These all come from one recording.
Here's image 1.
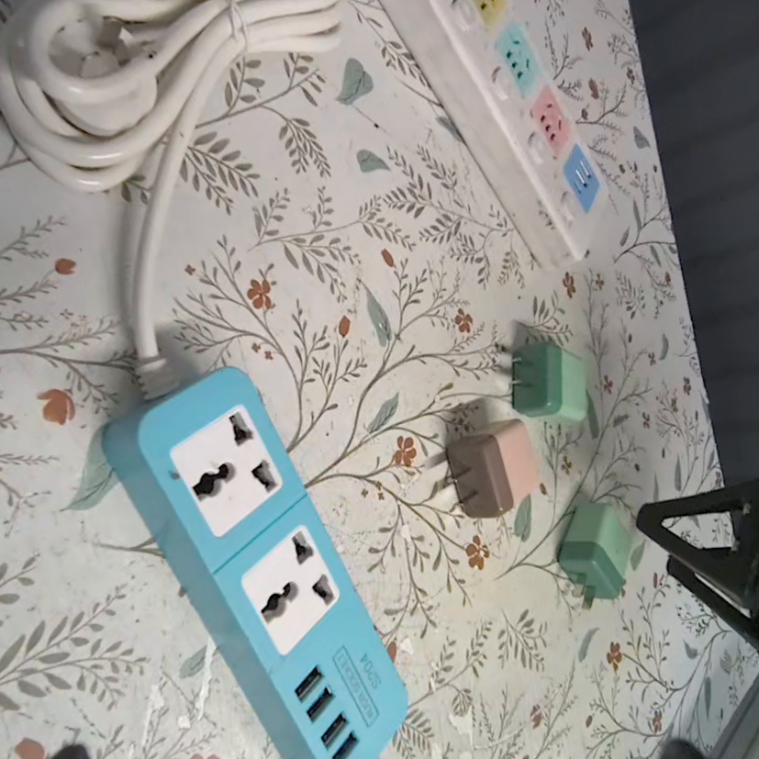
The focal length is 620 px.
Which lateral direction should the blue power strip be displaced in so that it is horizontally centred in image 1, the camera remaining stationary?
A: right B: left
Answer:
A: right
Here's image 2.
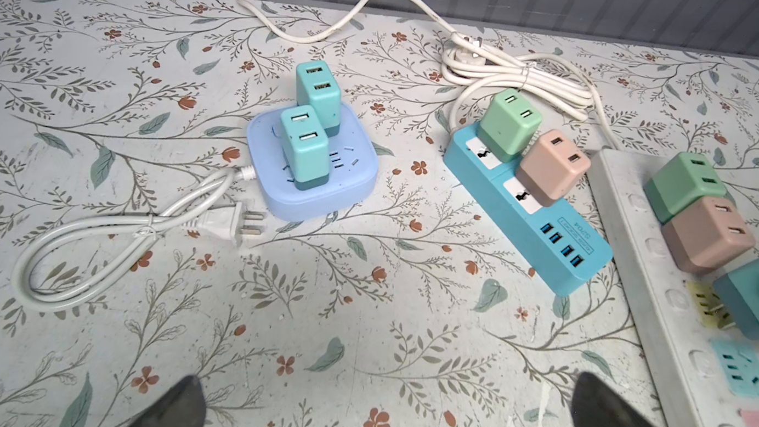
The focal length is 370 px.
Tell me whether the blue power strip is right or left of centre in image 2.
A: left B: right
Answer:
B: right
